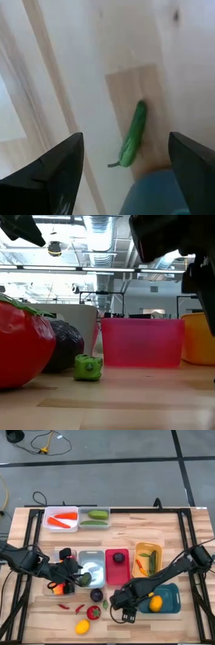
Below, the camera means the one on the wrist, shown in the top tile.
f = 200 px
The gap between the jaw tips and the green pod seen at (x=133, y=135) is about 0.043 m.
